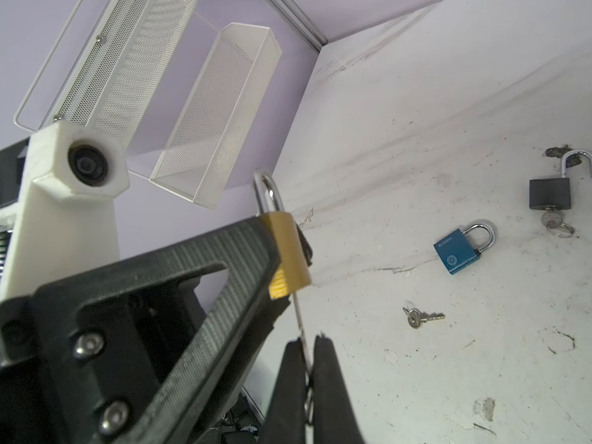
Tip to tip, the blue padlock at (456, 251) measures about 63 mm.
